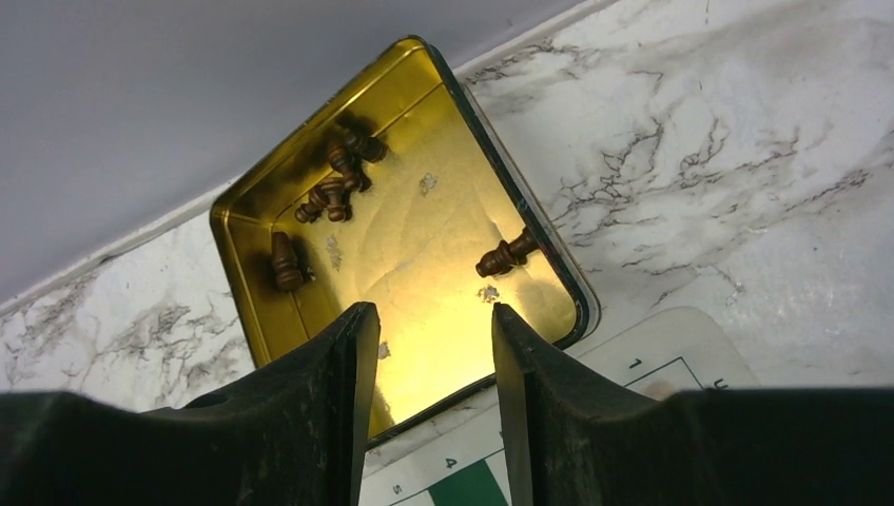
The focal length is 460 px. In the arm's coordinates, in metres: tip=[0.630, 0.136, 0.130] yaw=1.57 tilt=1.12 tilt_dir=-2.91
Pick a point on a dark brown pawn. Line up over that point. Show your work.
Dark brown pawn: pixel (284, 258)
Where the gripper would land: (529, 325)
Error right in the picture ~ -0.156 m
Error up in the picture ~ 0.047 m
Picture right, in the arm's axes = (cos(yaw), sin(yaw)) = (cos(1.57), sin(1.57)) = (0.001, 1.000)
Picture up, in the arm's axes = (-sin(yaw), cos(yaw)) = (-1.000, 0.001)
Move = error right * picture right + error up * picture up = -0.156 * (0.001, 1.000) + 0.047 * (-1.000, 0.001) = (-0.047, -0.156) m
New position = tip + move = (0.630, 0.136) + (-0.047, -0.156) = (0.583, -0.020) m
Length of the move = sqrt((-0.047)**2 + (-0.156)**2) = 0.163 m
Lined up already (within 0.02 m)? 0.163 >= 0.02, so no
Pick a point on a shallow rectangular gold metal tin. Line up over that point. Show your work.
Shallow rectangular gold metal tin: pixel (448, 202)
Where the gripper would land: (529, 325)
Error right in the picture ~ -0.044 m
Error up in the picture ~ 0.072 m
Picture right, in the arm's axes = (cos(yaw), sin(yaw)) = (cos(1.57), sin(1.57)) = (0.001, 1.000)
Picture up, in the arm's axes = (-sin(yaw), cos(yaw)) = (-1.000, 0.001)
Move = error right * picture right + error up * picture up = -0.044 * (0.001, 1.000) + 0.072 * (-1.000, 0.001) = (-0.072, -0.044) m
New position = tip + move = (0.630, 0.136) + (-0.072, -0.044) = (0.558, 0.092) m
Length of the move = sqrt((-0.072)**2 + (-0.044)**2) = 0.084 m
Lined up already (within 0.02 m)? 0.084 >= 0.02, so no
